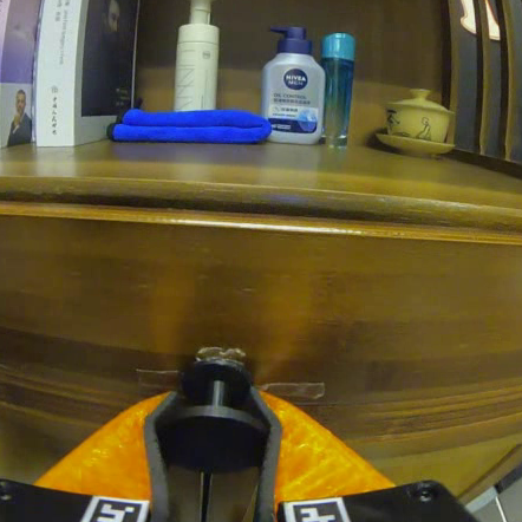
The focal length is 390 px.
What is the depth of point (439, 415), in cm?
14.4
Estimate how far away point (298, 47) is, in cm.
31.7
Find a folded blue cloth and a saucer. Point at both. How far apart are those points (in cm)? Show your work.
Folded blue cloth: at (189, 125), depth ≈ 30.6 cm
Saucer: at (416, 145), depth ≈ 33.7 cm
Difference across the image ≈ 21.7 cm
Depth difference = 33.7 − 30.6 = 3.1 cm
Distance = √(difference across the image² + depth difference²) = √(21.7² + 3.1²) = 21.9 cm
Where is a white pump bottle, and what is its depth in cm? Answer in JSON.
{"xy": [197, 53], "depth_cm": 33.5}
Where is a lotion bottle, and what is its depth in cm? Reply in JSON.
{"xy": [294, 91], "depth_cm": 32.8}
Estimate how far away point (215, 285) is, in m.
0.126
